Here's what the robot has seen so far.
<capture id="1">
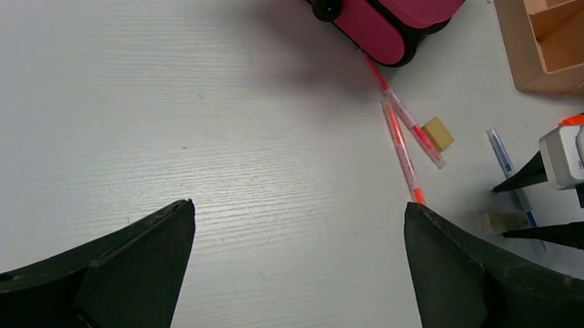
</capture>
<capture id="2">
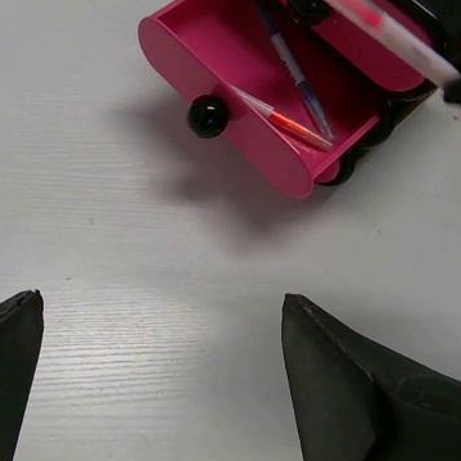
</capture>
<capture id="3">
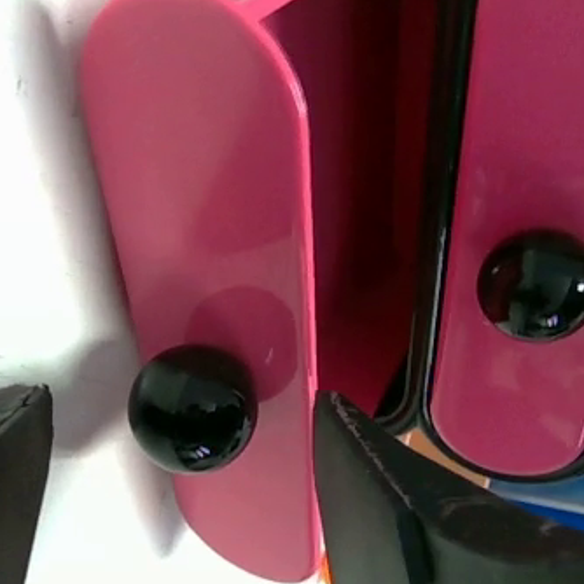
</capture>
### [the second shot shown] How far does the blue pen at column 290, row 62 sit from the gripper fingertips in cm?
about 31.6 cm

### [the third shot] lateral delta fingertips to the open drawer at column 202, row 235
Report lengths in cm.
right: 0.5 cm

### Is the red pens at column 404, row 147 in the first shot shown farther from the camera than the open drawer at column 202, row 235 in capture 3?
yes

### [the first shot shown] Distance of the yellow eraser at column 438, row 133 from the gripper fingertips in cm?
about 30.3 cm

